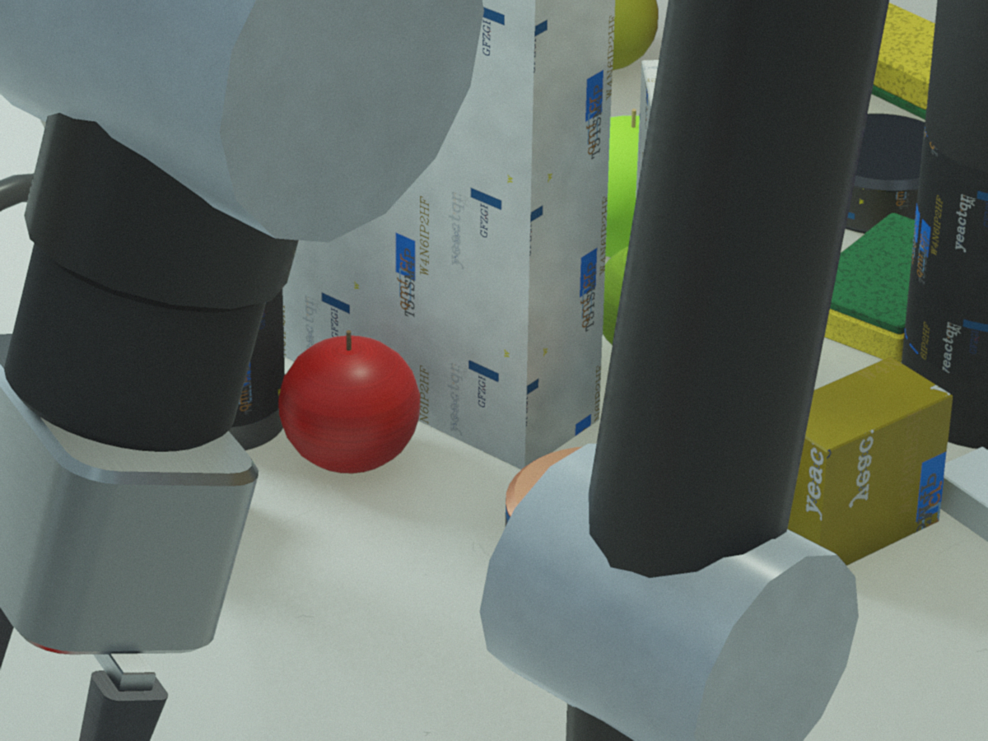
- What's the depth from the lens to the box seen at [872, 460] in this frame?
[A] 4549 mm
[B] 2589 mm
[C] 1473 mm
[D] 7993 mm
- C
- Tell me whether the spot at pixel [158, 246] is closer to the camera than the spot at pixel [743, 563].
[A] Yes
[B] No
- A
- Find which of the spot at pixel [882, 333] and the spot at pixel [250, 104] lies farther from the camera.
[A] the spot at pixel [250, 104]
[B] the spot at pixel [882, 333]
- B
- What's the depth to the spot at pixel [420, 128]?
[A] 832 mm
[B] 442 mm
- A
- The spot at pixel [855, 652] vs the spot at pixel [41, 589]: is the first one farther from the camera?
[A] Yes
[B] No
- A
